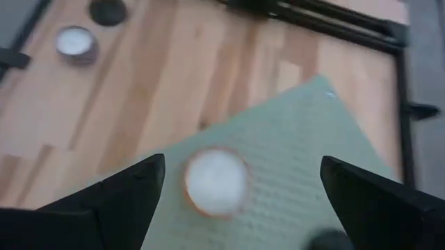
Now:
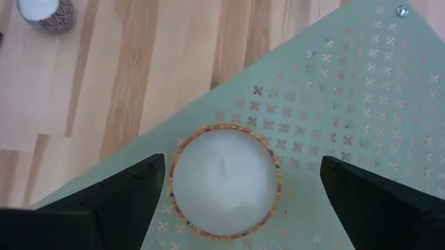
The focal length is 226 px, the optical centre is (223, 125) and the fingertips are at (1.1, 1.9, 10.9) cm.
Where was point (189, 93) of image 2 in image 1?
[181, 128]
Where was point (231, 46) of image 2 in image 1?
[217, 96]
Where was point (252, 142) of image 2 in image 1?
[235, 163]
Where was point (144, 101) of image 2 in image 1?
[143, 129]
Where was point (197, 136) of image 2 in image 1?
[201, 155]
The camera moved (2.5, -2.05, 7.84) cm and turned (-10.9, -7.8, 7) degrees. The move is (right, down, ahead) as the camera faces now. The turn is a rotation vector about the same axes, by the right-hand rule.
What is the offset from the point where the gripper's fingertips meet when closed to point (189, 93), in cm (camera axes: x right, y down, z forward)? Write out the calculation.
Match in image 1: (181, 128)
Lens distortion: small
Without the rotation = (181, 128) rotated by (10.9, 7.8, -7) degrees = (210, 88)
Disparity in x = 210 - 189 = 21 px
Pixels from centre = 210 - 223 = -13 px
Depth = (focal length · move right - pixels from centre · move ahead) / disparity = (226 · 2.5 - (-13) · 7.84) / 21 = (565 - (-101.92)) / 21 = 666.92 / 21 = 31.8 cm
Right of the camera = (x - centre x) · depth / focal length = (189 - 223) · 31.8 / 226 = -4.8 cm
Down from the camera = (y - centre y) · depth / focal length = (93 - 125) · 31.8 / 226 = -4.5 cm
Offset = (right, down, depth) - fingertips = (-4.8, -4.5, 31.8) - (1.1, 1.9, 10.9) = (-5.9, -6.4, 20.9) cm
Between the fingers? no
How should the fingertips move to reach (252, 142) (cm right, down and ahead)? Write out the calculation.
Match in image 1: (235, 163)
Lens distortion: small
Without the rotation = (235, 163) rotated by (10.9, 7.8, -7) degrees = (268, 116)
Disparity in y = 116 - 142 = -26 px
Pixels from centre = 116 - 125 = -9 px
Depth = (focal length · move down - pixels from centre · move ahead) / disparity = (226 · (-2.05) - (-9) · 7.84) / (-26) = (-463.3 - (-70.56)) / (-26) = -392.74 / (-26) = 15.1 cm
Right of the camera = (x - centre x) · depth / focal length = (252 - 223) · 15.1 / 226 = 1.9 cm
Down from the camera = (y - centre y) · depth / focal length = (142 - 125) · 15.1 / 226 = 1.1 cm
Offset = (right, down, depth) - fingertips = (1.9, 1.1, 15.1) - (1.1, 1.9, 10.9) = (0.8, -0.8, 4.2) cm
Between the fingers? no
